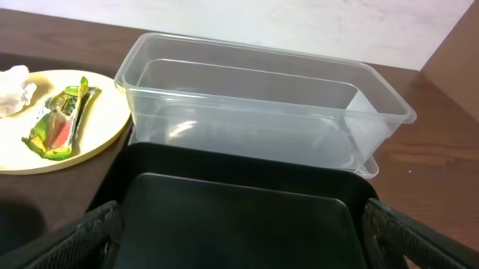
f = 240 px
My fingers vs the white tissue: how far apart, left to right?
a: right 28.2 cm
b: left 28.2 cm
b
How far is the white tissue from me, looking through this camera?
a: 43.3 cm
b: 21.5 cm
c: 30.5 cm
c
